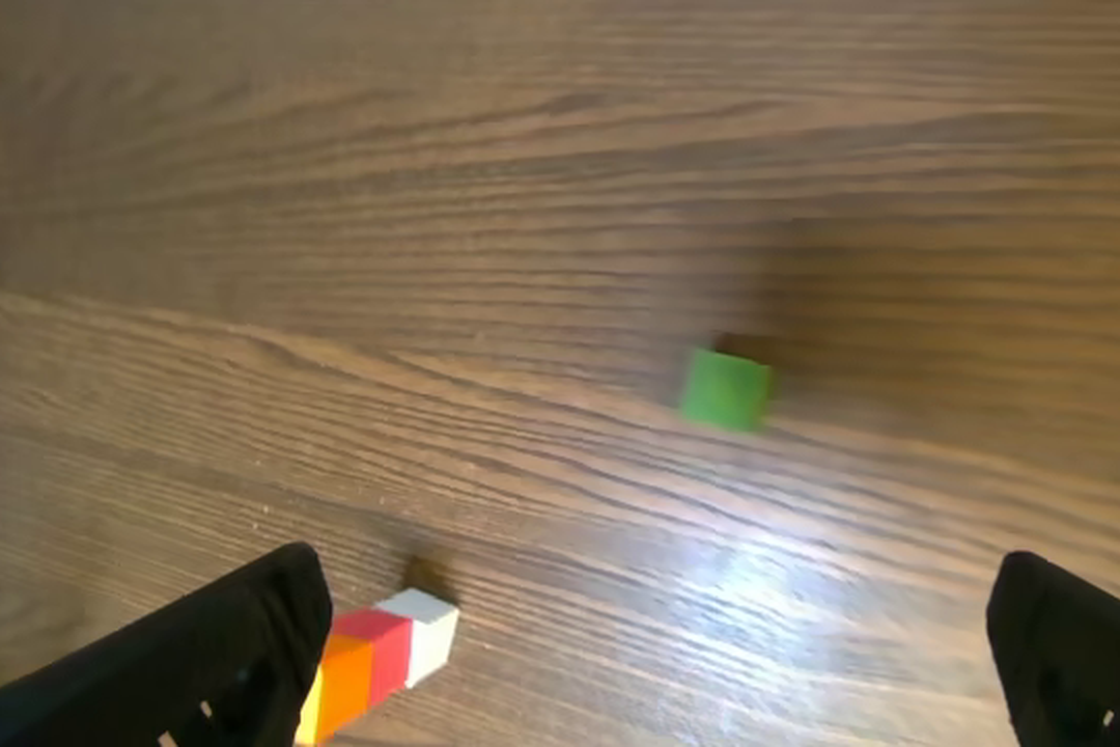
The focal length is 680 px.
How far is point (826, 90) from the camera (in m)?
0.263
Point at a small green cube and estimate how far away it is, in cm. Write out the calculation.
Position in the image: (726, 389)
Edge pixels: (686, 381), (766, 401)
Size in the image = sqrt((766 - 686)**2 + (401 - 381)**2) = 82 px
Real size ~ 3.0 cm
Distance = focal length * real size / size in the image = 680 * 3.0 / 82 = 24.9 cm
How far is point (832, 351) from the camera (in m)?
0.258
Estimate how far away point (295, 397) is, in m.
0.325
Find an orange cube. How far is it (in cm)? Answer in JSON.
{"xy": [347, 669], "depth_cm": 23.3}
